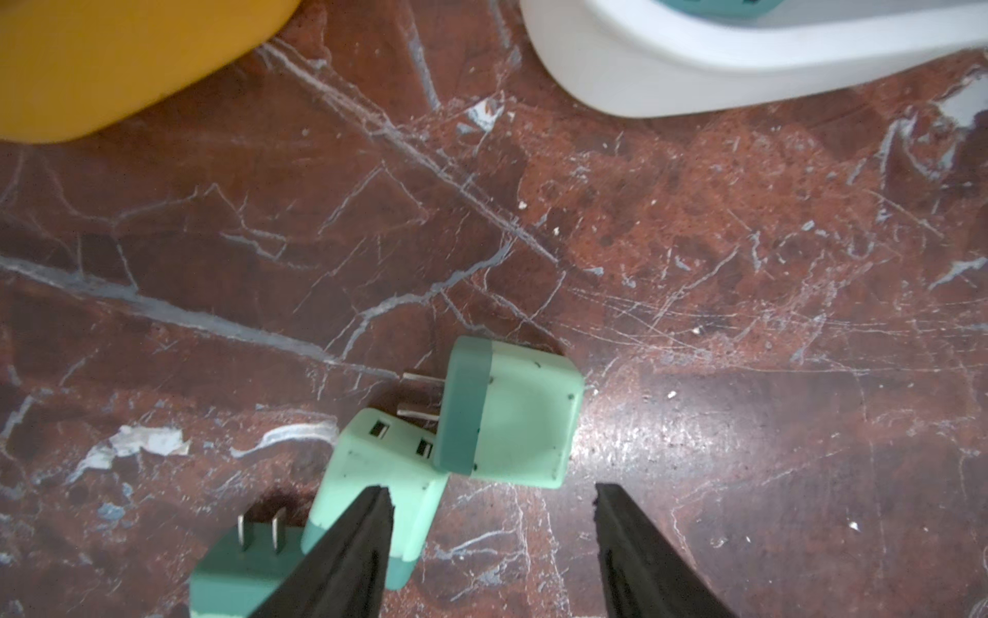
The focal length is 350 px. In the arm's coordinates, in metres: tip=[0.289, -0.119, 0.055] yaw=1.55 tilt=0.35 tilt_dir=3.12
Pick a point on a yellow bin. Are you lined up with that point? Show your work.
Yellow bin: pixel (94, 58)
Spot straight below the gripper: (492, 462)
Offset right in the picture ≈ -0.104 m
Offset up in the picture ≈ 0.111 m
Picture right, in the arm's axes = (cos(yaw), sin(yaw)) = (cos(1.55), sin(1.55)) = (0.021, 1.000)
Picture up, in the arm's axes = (-sin(yaw), cos(yaw)) = (-1.000, 0.021)
Move = offset right × picture right + offset up × picture up = -0.104 × (0.021, 1.000) + 0.111 × (-1.000, 0.021) = (-0.113, -0.102) m
Goal = tip + move = (0.289, -0.119) + (-0.113, -0.102) = (0.176, -0.221) m
Distance to move = √((-0.113)² + (-0.102)²) = 0.152 m
Lined up (within 0.02 m)? 0.152 ≥ 0.02, so no
